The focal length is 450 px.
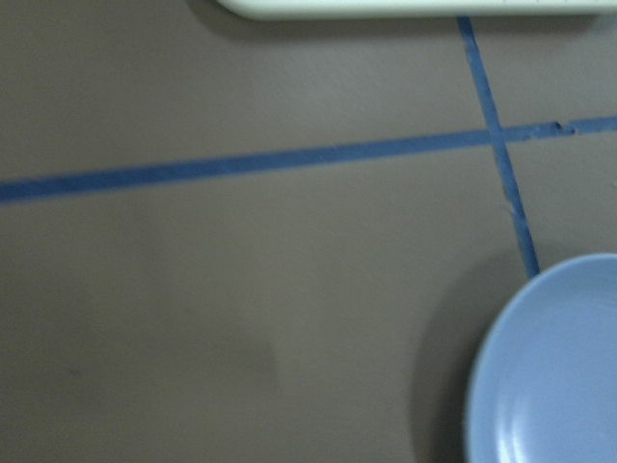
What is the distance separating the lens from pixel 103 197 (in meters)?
0.217

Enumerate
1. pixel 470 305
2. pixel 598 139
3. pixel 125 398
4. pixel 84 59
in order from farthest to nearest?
pixel 598 139 > pixel 470 305 > pixel 84 59 > pixel 125 398

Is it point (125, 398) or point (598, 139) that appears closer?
point (125, 398)

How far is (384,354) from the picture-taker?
237mm

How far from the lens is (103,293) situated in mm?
210

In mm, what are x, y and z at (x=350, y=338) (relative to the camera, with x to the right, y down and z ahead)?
(22, 54, 234)

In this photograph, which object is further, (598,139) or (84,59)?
(598,139)

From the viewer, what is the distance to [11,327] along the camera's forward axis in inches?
7.84

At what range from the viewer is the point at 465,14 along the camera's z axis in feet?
0.921

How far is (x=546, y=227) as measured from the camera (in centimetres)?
27.4

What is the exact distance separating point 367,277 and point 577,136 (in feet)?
0.572

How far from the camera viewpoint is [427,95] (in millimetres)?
269

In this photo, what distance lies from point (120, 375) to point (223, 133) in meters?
0.129

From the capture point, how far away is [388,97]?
0.862 ft

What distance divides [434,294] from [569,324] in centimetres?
8.7

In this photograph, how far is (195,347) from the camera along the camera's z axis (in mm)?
216

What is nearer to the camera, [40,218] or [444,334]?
[40,218]

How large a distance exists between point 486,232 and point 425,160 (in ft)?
0.182

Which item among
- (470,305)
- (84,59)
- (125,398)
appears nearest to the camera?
(125,398)

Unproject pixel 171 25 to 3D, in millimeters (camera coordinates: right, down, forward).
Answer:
(-74, -111, 239)

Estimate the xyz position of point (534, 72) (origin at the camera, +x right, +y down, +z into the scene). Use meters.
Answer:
(0.147, -0.105, 0.291)

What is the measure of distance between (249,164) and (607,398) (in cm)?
24.7

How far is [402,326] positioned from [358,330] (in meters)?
0.025
